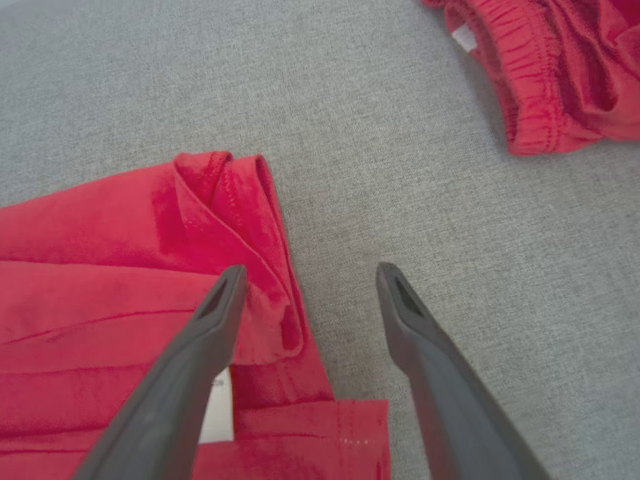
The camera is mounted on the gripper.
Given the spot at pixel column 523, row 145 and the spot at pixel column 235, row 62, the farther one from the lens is the spot at pixel column 235, row 62.
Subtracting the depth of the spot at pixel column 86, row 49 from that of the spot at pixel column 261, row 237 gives -7.6cm.
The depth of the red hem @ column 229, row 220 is 14.7cm.
